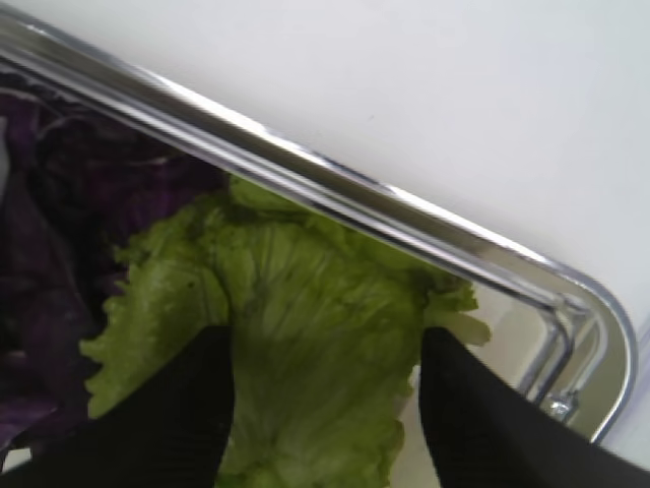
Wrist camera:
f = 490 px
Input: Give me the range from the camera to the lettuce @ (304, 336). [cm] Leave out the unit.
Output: 13.0
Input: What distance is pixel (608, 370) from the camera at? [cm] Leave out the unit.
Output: 13.6
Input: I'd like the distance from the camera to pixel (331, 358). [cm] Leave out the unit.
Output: 13.0
